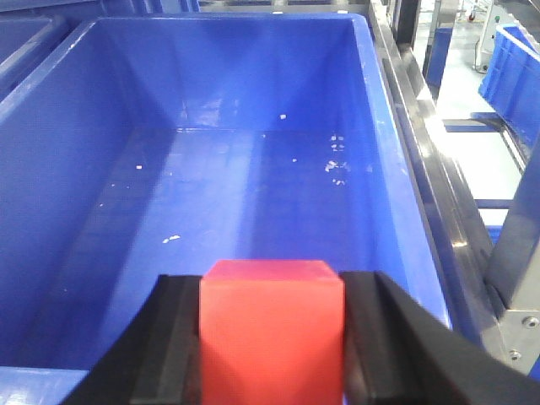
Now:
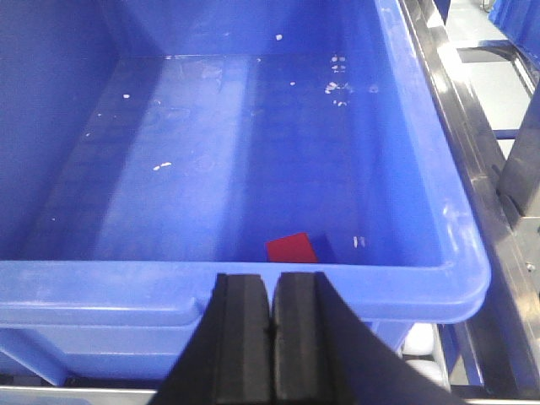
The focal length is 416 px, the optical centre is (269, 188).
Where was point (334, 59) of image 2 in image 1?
[333, 138]
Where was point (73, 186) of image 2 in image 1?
[86, 257]
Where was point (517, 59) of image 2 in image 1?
[505, 131]
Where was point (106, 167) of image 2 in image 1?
[117, 238]
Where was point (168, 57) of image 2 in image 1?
[179, 130]
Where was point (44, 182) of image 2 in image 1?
[58, 254]
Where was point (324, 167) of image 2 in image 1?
[323, 246]
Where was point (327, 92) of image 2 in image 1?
[327, 170]
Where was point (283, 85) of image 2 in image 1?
[286, 162]
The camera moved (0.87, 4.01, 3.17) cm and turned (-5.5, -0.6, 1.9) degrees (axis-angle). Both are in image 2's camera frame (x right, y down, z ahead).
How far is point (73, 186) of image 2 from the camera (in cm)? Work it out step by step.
In image 1: (86, 257)
Lens distortion: small
Corrected for the turn = (86, 257) rotated by (5.5, 0.6, -1.9) degrees = (95, 222)
Disparity in y = 222 - 186 = 36 px
Pixels from centre = 222 - 188 = 34 px
Depth = (focal length · move down - pixels from centre · move ahead) / disparity = (416 · 4.01 - 34 · 3.17) / 36 = (1668.16 - 107.78) / 36 = 1560.38 / 36 = 43.3 cm
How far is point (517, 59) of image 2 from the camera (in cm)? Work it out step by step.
In image 1: (505, 131)
Lens distortion: small
Corrected for the turn = (505, 131) rotated by (5.5, 0.6, -1.9) degrees = (513, 81)
Disparity in y = 81 - 59 = 22 px
Pixels from centre = 81 - 188 = -107 px
Depth = (focal length · move down - pixels from centre · move ahead) / disparity = (416 · 4.01 - (-107) · 3.17) / 22 = (1668.16 - (-339.19)) / 22 = 2007.35 / 22 = 91.2 cm
